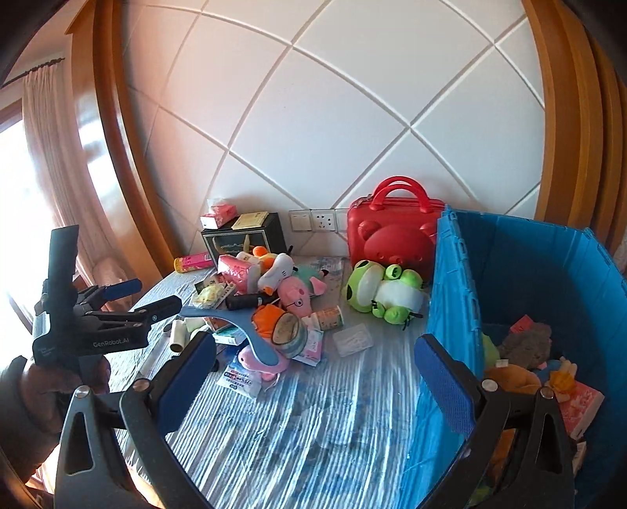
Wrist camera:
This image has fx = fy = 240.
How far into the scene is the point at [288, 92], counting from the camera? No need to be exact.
58 centimeters
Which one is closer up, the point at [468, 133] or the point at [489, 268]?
the point at [489, 268]
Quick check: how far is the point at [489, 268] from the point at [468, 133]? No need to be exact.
39 centimeters
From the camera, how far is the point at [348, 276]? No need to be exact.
77 centimeters
